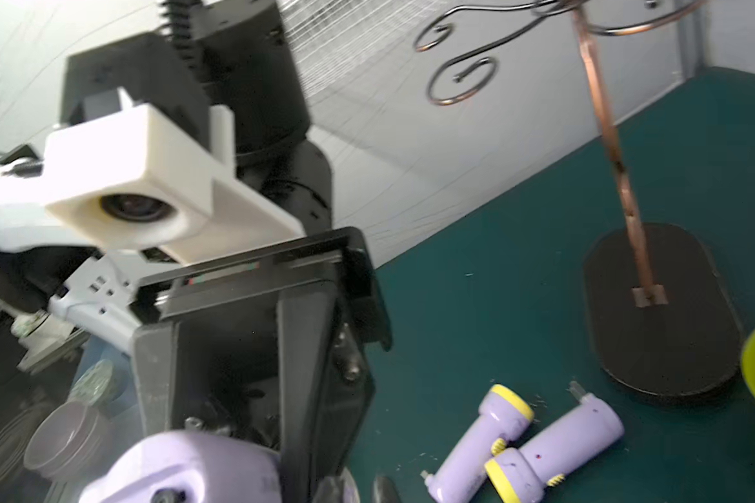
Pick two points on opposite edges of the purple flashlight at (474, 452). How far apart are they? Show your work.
Physical size ≈ 12.4 cm
Edges: (437, 502), (518, 395)
Size in pixels = √((518 − 437)² + (502 − 395)²) = 134 px
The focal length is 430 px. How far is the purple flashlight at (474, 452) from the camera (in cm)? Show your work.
Depth = focal length × physical size ÷ size in pixels = 430 × 12.4 ÷ 134 = 39.8 cm
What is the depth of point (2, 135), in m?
0.642
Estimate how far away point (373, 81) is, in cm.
66.8
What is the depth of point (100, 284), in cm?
40.5
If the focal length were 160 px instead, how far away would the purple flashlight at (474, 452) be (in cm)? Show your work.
Depth = focal length × physical size ÷ size in pixels = 160 × 12.4 ÷ 134 = 14.8 cm
